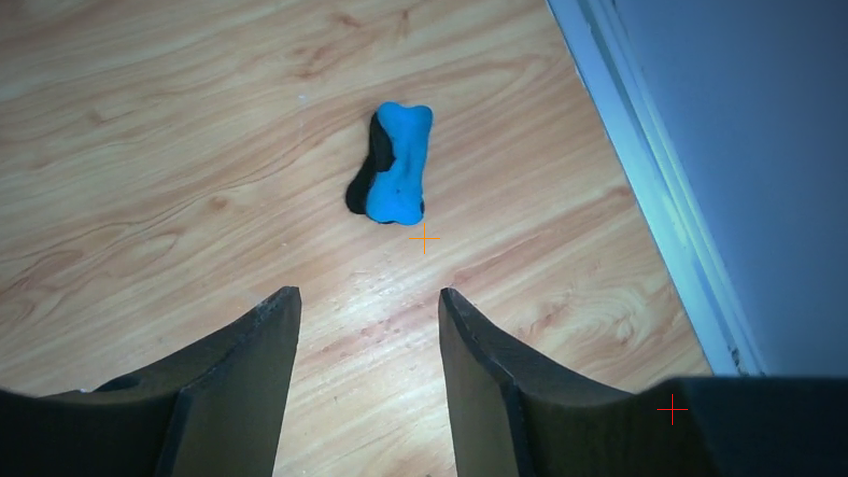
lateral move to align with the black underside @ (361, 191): Left by 1.1cm.
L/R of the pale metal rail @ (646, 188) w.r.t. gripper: Right.
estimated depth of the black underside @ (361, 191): 28.8cm.
